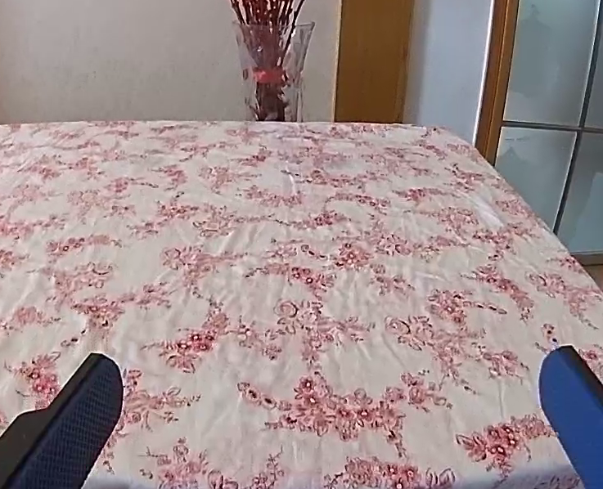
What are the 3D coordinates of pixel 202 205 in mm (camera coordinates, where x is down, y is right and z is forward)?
(-38, -98, 493)

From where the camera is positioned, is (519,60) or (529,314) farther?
(519,60)

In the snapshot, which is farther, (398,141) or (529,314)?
(398,141)

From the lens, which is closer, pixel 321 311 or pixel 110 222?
pixel 321 311

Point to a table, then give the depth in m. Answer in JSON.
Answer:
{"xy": [204, 252], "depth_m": 0.419}

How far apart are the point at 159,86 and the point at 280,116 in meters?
0.433

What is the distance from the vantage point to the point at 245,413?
0.273 m

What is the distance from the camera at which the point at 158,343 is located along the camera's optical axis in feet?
1.041

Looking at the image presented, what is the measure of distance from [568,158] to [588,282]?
1.410 meters

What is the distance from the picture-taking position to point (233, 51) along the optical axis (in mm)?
1079

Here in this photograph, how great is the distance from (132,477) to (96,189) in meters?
0.367

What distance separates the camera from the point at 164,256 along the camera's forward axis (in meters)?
0.411

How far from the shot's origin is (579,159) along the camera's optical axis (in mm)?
1585

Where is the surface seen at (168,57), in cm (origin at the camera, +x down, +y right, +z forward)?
(-42.5, -31.2, 107.9)

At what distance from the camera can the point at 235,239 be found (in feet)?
1.440

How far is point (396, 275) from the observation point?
402 millimetres

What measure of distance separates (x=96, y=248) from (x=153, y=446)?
0.217m

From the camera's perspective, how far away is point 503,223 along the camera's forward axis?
489 mm
